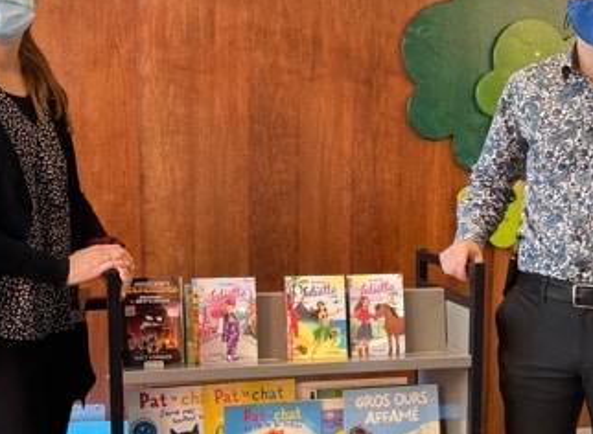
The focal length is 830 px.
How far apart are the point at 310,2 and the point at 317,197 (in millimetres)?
673

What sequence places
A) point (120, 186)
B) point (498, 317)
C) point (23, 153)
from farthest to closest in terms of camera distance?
point (120, 186) > point (498, 317) > point (23, 153)

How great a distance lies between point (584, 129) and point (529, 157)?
175 millimetres

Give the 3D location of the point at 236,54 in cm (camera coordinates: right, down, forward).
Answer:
(-20, -56, 294)

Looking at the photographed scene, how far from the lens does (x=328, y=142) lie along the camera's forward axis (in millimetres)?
3002

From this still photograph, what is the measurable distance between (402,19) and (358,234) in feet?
2.56

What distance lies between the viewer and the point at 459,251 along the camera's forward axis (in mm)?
2011

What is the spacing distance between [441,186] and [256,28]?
868 millimetres

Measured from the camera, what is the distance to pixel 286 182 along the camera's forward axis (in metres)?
2.98

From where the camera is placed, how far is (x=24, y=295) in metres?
1.79

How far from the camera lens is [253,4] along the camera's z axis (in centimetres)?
294

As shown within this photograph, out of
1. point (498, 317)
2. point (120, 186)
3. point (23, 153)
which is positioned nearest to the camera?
point (23, 153)

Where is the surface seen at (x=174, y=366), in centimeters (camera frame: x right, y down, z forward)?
(-28, 35, 190)

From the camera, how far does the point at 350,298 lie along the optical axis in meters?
2.03

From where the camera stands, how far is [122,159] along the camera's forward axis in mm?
2898

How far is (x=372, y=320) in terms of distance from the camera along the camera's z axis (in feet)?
6.66

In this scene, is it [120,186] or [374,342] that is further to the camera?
[120,186]

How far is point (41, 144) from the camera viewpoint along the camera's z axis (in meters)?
1.85

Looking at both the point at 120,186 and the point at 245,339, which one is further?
the point at 120,186

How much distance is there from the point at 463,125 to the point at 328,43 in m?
0.57

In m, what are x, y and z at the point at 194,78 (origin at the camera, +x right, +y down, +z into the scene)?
(-0.35, -0.47, 2.92)

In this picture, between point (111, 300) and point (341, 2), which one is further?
point (341, 2)

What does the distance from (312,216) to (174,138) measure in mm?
551
